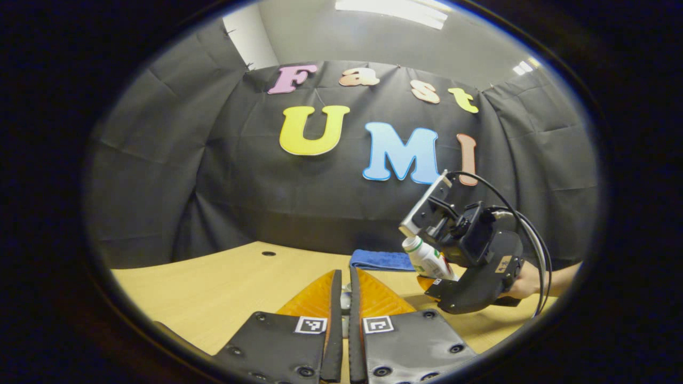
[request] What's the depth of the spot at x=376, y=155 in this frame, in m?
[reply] approx. 0.749 m
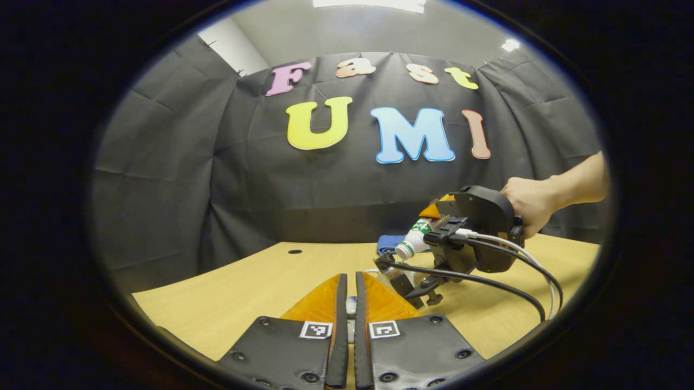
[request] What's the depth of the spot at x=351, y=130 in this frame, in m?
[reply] approx. 0.753 m
